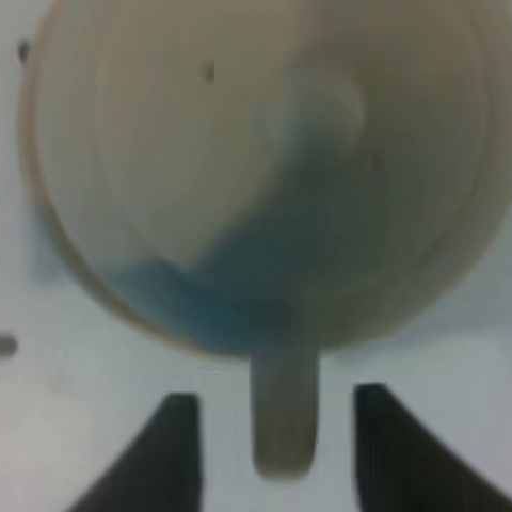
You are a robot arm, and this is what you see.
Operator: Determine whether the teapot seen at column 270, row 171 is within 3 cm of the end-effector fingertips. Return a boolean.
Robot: False
